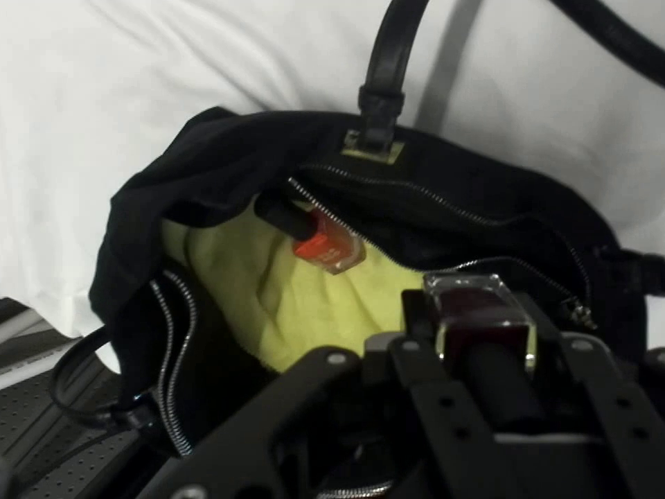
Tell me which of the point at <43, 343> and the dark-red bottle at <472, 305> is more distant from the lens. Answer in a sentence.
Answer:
Depth comparison of the point at <43, 343> and the dark-red bottle at <472, 305>: the farther is the point at <43, 343>.
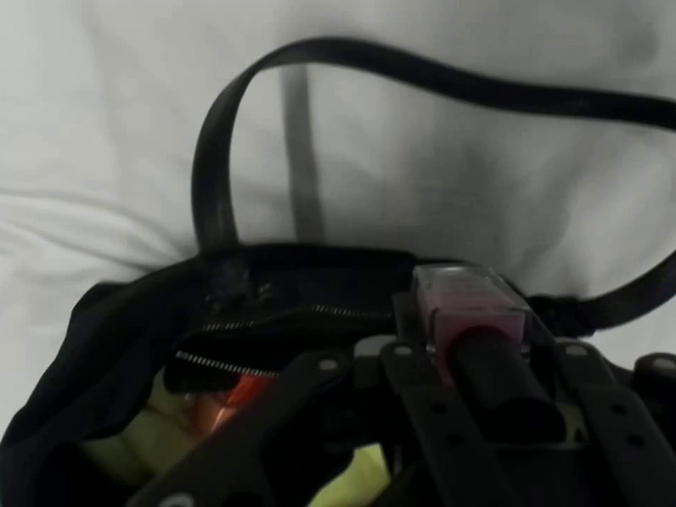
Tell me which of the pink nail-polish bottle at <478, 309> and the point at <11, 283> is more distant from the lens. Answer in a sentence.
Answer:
Depth comparison of the pink nail-polish bottle at <478, 309> and the point at <11, 283>: the farther is the point at <11, 283>.
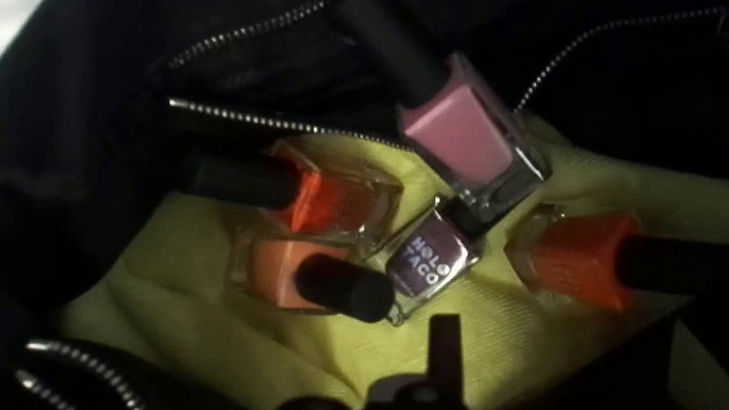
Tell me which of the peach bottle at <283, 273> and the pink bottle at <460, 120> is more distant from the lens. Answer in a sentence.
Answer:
Depth comparison of the peach bottle at <283, 273> and the pink bottle at <460, 120>: the farther is the peach bottle.
